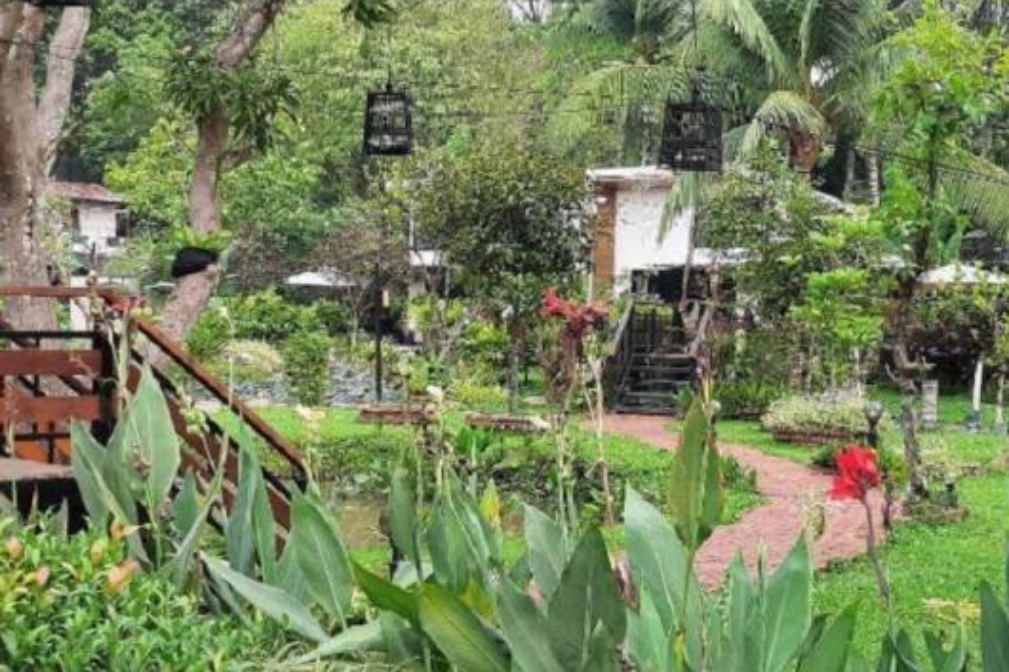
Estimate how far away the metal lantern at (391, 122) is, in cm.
711.3
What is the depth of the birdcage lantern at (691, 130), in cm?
778.9
